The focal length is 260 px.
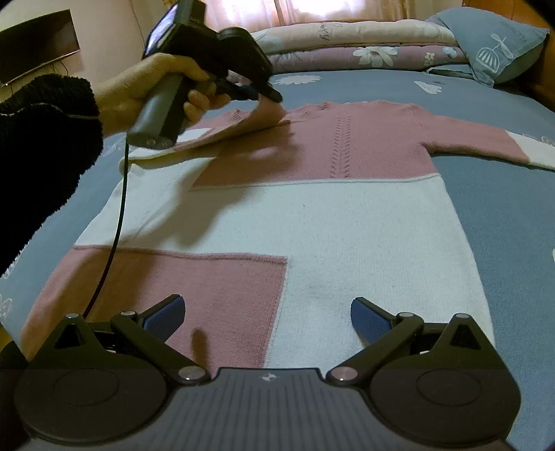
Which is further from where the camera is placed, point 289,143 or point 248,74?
point 289,143

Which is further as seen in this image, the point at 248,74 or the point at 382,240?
the point at 248,74

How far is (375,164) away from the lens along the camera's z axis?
0.254m

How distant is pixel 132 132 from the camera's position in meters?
0.175

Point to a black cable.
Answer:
(117,236)

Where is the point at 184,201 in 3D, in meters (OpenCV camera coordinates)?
(-0.095, -0.041, 0.283)

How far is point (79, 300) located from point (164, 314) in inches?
6.77

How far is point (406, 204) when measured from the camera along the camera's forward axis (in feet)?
0.662

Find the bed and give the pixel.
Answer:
(502, 215)

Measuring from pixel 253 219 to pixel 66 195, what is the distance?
17.2 centimetres

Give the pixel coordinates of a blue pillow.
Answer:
[492, 45]

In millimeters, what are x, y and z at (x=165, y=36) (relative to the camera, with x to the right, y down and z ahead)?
(-99, -195, 180)

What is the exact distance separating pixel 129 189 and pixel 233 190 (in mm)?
186

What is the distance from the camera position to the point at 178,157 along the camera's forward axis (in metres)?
0.386

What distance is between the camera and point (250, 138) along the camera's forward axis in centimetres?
37.7

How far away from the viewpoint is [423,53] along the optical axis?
2.057 feet

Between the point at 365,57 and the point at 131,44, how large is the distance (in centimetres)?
221.8

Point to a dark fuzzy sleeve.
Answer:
(45,138)

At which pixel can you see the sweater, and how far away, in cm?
[347, 226], 20.2 cm

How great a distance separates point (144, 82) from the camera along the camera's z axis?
0.579 ft

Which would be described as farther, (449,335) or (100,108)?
(100,108)

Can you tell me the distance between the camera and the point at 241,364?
139 millimetres
